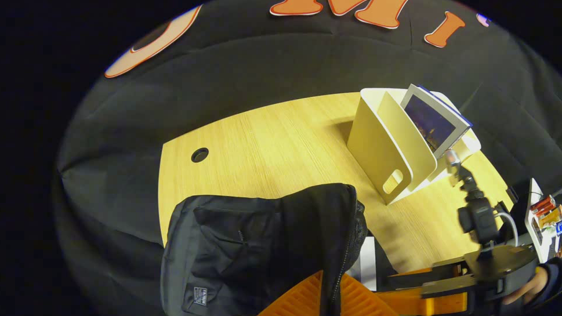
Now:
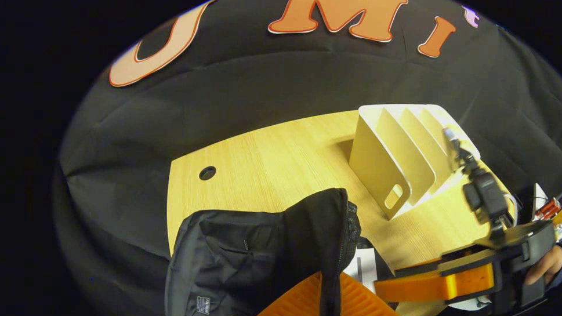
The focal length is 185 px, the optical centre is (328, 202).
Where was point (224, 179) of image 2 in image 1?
[217, 160]
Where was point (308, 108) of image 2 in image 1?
[306, 88]
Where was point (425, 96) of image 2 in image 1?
[428, 82]
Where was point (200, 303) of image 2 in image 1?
[197, 294]
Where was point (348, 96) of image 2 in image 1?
[349, 78]
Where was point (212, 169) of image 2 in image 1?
[205, 151]
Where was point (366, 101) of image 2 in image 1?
[368, 83]
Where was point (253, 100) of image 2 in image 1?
[248, 79]
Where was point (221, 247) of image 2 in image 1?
[216, 237]
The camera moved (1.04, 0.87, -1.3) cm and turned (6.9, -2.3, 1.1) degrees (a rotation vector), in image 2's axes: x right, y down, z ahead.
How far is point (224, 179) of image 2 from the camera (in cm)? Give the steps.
Match in image 1: (217, 160)
Lens distortion: too large to triangulate
Estimated depth: about 47.2 cm
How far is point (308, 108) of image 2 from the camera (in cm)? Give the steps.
Match in image 1: (306, 88)
Lens distortion: too large to triangulate
Estimated depth: about 61.0 cm
